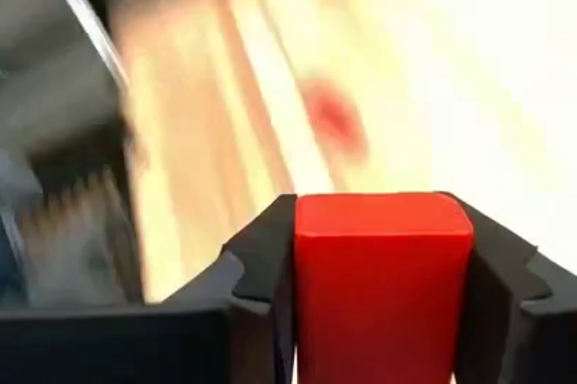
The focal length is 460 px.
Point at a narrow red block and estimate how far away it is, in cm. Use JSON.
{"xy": [382, 243], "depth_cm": 7.5}
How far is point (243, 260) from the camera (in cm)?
7.0
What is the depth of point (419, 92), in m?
0.483
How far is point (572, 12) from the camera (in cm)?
46.7
